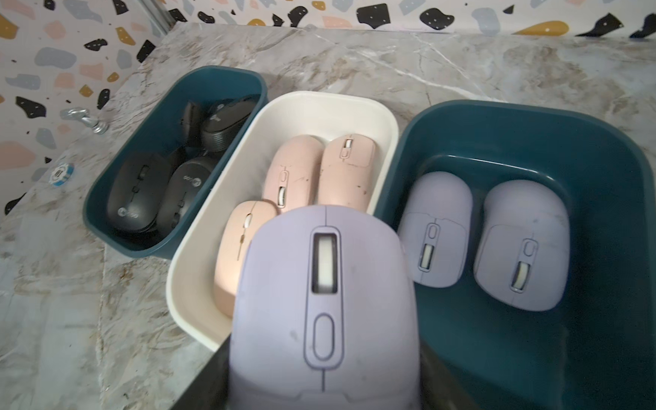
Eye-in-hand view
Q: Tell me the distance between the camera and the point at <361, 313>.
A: The camera is separated from the point at <361, 313> by 72 mm.
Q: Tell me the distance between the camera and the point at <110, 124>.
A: The camera is separated from the point at <110, 124> by 472 mm.
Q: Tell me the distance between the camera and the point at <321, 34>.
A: The camera is separated from the point at <321, 34> by 431 mm.
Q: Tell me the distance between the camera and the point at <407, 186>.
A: The camera is separated from the point at <407, 186> by 257 mm.
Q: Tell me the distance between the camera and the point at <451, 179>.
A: The camera is separated from the point at <451, 179> by 233 mm.
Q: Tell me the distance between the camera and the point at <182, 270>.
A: The camera is separated from the point at <182, 270> by 232 mm.
